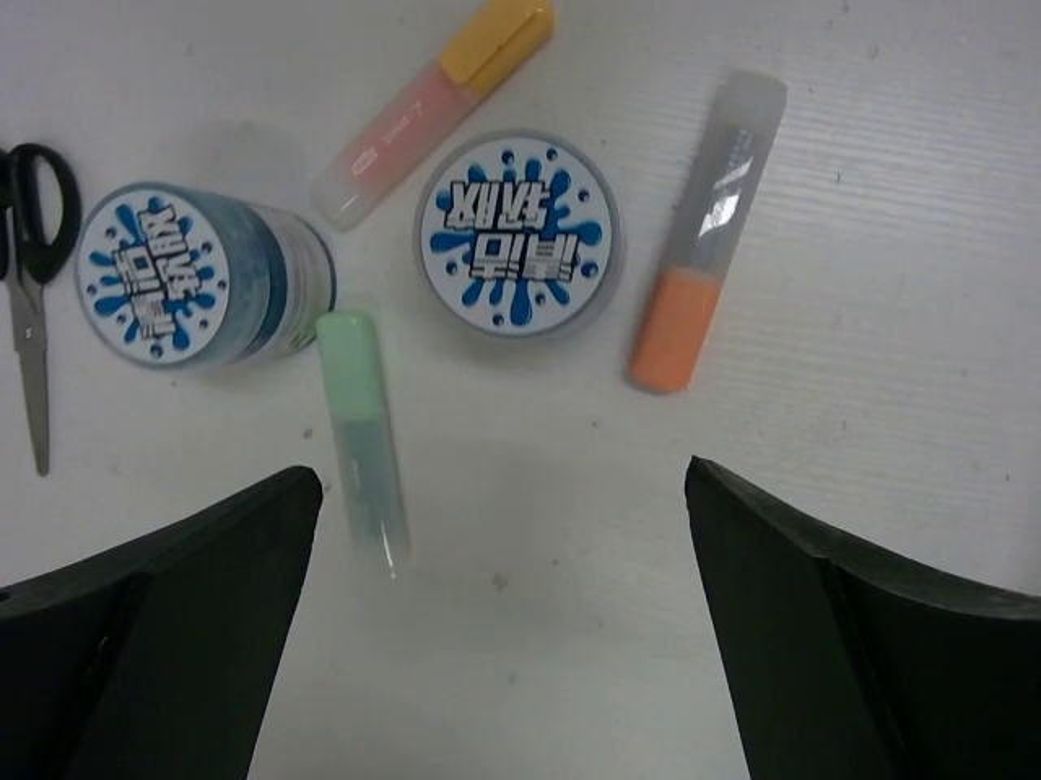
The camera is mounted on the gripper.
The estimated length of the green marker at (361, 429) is 10.3cm.
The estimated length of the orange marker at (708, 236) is 12.4cm.
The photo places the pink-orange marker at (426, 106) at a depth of 24.7cm.
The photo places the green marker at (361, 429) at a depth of 27.5cm.
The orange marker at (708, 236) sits 23.9cm from the camera.
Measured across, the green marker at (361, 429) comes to 2.5cm.
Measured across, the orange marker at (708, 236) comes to 2.5cm.
